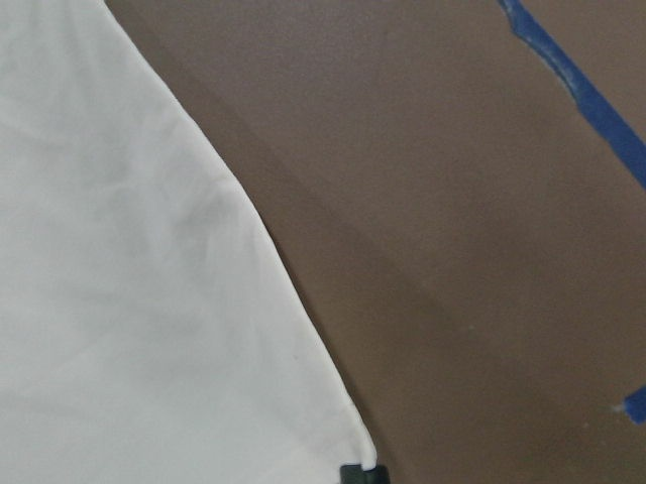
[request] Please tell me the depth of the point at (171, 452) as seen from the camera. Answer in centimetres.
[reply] 20.8 cm
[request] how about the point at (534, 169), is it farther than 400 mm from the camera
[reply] no
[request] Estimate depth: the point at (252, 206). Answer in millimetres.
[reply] 207 mm
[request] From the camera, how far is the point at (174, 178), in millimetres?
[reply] 216 mm
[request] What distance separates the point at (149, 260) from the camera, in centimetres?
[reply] 21.6 cm
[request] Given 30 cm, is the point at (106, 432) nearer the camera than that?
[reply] yes
